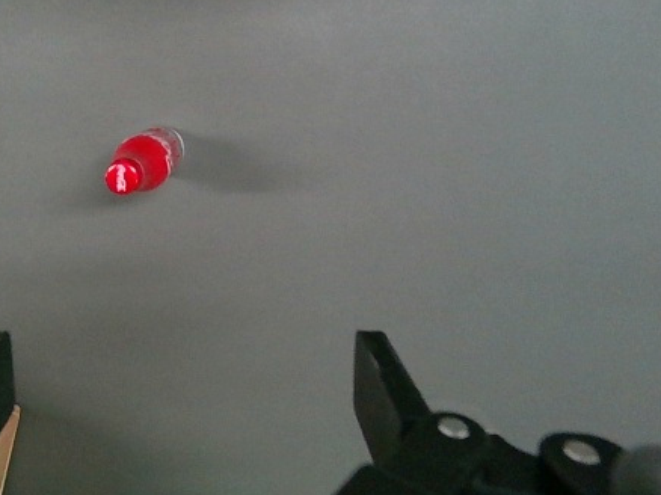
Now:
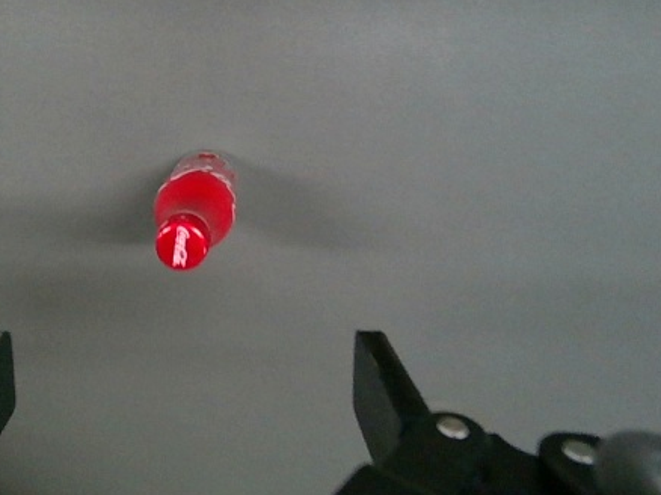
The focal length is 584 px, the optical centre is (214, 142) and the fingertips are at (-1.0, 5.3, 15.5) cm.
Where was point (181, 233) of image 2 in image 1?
[120, 169]
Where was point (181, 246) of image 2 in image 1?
[121, 178]
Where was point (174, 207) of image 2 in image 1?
[117, 156]
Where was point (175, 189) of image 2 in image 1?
[122, 147]
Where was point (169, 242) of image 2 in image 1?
[113, 176]
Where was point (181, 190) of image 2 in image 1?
[125, 147]
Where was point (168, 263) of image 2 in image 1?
[114, 190]
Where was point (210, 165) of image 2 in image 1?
[152, 132]
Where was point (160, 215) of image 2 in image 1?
[113, 166]
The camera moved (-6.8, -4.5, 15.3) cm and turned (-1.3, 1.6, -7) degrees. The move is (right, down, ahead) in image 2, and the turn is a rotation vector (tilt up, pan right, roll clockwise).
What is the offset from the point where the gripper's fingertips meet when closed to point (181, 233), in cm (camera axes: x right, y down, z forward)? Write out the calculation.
Match in image 1: (120, 169)
Lens distortion: small
Without the rotation = (120, 169) rotated by (1.3, -1.6, 7) degrees = (101, 143)
Shift in y = 143 - 233 = -90 px
Pixels from centre = 143 - 142 = 1 px
Depth = (focal length × move down - pixels from centre × move ahead) / shift = (584 × (-4.5) - 1 × 15.3) / (-90) = (-2628 - 15.3) / (-90) = -2643.3 / (-90) = 29.4 cm
Right of the camera = (x - centre x) × depth / focal length = (181 - 214) × 29.4 / 584 = -1.7 cm
Down from the camera = (y - centre y) × depth / focal length = (233 - 142) × 29.4 / 584 = 4.6 cm
Offset = (right, down, depth) - fingertips = (-1.7, 4.6, 29.4) - (-1.0, 5.3, 15.5) = (-0.7, -0.7, 13.9) cm
Would the fingertips close on that exact spot? no
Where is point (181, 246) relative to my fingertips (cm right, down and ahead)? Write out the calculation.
Match in image 1: (121, 178)
Lens distortion: small
Without the rotation = (121, 178) rotated by (1.3, -1.6, 7) degrees = (101, 152)
Shift in y = 152 - 246 = -94 px
Pixels from centre = 152 - 142 = 10 px
Depth = (focal length × move down - pixels from centre × move ahead) / shift = (584 × (-4.5) - 10 × 15.3) / (-94) = (-2628 - 153) / (-94) = -2781 / (-94) = 29.6 cm
Right of the camera = (x - centre x) × depth / focal length = (181 - 214) × 29.6 / 584 = -1.7 cm
Down from the camera = (y - centre y) × depth / focal length = (246 - 142) × 29.6 / 584 = 5.3 cm
Offset = (right, down, depth) - fingertips = (-1.7, 5.3, 29.6) - (-1.0, 5.3, 15.5) = (-0.7, 0.0, 14.1) cm
Would the fingertips close on that exact spot? no
